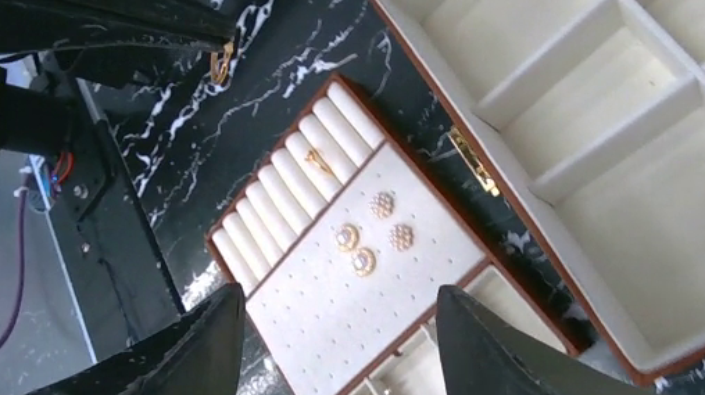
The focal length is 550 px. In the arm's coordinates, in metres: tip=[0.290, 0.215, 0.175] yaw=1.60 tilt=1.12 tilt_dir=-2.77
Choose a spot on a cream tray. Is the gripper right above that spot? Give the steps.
Cream tray: at (347, 336)
Where the gripper would land: (510, 297)
Offset right in the picture ≈ -0.095 m
Offset up in the picture ≈ -0.021 m
Picture right, in the arm's axes = (cos(yaw), sin(yaw)) = (cos(1.60), sin(1.60)) = (-0.029, 1.000)
Picture up, in the arm's axes = (-sin(yaw), cos(yaw)) = (-1.000, -0.029)
Move = offset right · picture right + offset up · picture up = -0.095 · (-0.029, 1.000) + (-0.021) · (-1.000, -0.029) = (0.024, -0.094) m
Goal = tip + move = (0.290, 0.215) + (0.024, -0.094) = (0.314, 0.121) m
Length of the move = √(0.024² + (-0.094)²) = 0.097 m
Lined up (within 0.02 m)? 0.097 ≥ 0.02, so no
